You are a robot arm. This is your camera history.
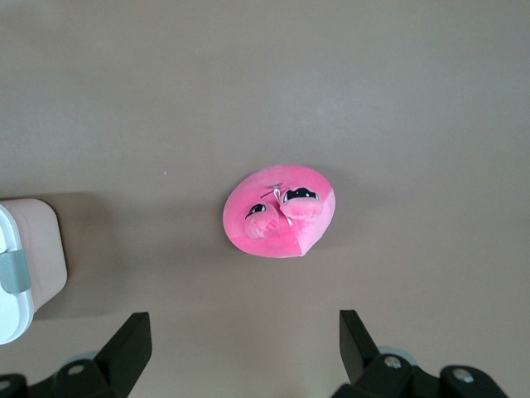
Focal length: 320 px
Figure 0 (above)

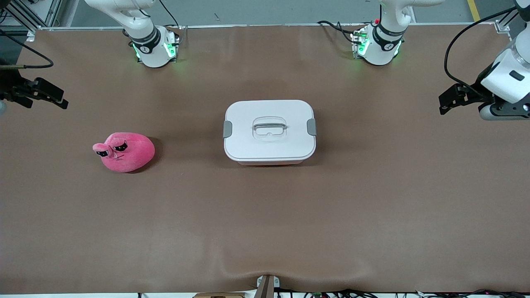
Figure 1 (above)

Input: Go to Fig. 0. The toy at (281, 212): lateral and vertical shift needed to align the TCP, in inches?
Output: Right by 1.3 inches, up by 0.4 inches
